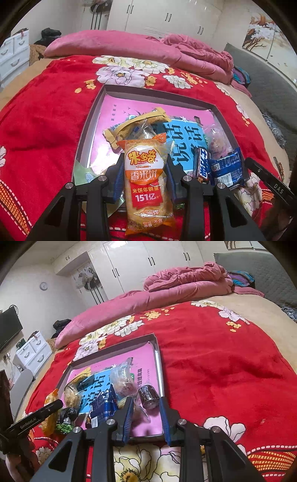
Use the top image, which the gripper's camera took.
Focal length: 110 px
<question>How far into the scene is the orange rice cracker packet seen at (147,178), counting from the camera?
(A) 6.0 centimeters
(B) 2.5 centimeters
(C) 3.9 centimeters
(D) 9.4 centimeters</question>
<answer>(D) 9.4 centimeters</answer>
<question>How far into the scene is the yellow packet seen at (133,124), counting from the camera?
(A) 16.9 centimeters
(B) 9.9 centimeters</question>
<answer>(A) 16.9 centimeters</answer>
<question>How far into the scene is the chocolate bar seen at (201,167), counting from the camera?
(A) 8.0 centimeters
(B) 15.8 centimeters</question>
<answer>(B) 15.8 centimeters</answer>
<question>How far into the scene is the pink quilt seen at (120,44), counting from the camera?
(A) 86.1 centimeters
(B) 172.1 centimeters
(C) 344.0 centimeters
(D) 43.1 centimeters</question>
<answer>(D) 43.1 centimeters</answer>
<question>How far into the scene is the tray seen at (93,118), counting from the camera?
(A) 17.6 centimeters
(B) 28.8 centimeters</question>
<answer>(A) 17.6 centimeters</answer>
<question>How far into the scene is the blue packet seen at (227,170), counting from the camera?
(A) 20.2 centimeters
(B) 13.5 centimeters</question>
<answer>(B) 13.5 centimeters</answer>
